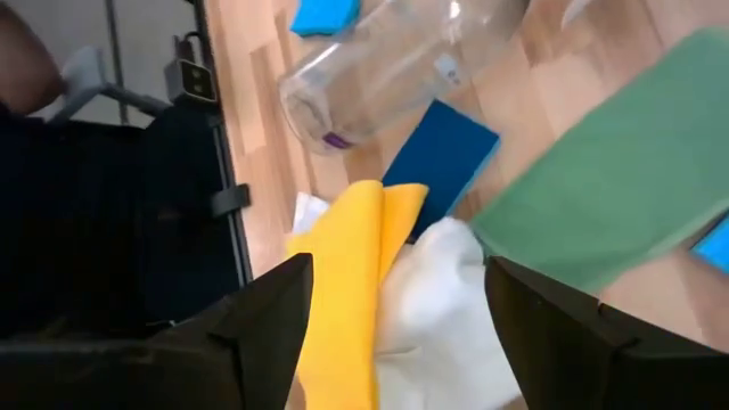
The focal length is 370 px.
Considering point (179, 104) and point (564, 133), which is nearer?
point (564, 133)

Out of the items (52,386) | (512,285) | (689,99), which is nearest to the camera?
(52,386)

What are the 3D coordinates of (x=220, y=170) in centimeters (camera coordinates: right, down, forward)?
(-16.9, -4.3, 43.3)

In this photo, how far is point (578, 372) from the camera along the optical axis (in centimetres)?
6.6

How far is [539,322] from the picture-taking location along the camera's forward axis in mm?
77

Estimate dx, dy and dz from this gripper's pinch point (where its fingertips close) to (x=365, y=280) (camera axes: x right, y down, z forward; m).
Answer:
(-0.010, 0.033, 0.148)

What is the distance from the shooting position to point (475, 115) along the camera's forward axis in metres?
0.30

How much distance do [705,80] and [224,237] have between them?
452mm

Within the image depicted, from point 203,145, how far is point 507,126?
0.35m

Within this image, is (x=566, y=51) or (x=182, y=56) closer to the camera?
(x=566, y=51)

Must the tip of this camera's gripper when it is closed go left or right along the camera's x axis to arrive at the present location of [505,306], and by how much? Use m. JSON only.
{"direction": "right", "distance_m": 0.024}

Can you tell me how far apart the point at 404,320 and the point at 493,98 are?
18.8 cm

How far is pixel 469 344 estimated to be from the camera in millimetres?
248

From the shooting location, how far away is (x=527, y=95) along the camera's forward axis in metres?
0.29

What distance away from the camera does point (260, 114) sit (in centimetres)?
40.9

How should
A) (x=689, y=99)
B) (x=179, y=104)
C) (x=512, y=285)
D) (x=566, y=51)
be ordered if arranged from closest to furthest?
(x=512, y=285) → (x=689, y=99) → (x=566, y=51) → (x=179, y=104)

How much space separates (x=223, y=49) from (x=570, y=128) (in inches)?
15.17

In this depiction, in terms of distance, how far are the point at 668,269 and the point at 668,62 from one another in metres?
0.14

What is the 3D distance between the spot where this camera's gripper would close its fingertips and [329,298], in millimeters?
168

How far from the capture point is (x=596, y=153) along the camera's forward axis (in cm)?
26.5

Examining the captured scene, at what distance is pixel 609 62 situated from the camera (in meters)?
0.26

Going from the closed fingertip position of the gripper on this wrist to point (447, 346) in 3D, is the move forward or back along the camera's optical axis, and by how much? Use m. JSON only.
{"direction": "forward", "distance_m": 0.143}

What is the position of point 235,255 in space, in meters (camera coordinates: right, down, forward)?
(-0.147, 0.055, 0.421)

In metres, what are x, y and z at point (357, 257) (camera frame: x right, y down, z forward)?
(-0.005, 0.036, 0.263)

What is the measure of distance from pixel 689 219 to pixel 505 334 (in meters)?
0.23

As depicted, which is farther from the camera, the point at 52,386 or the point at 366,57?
the point at 366,57

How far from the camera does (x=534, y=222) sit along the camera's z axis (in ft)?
0.92
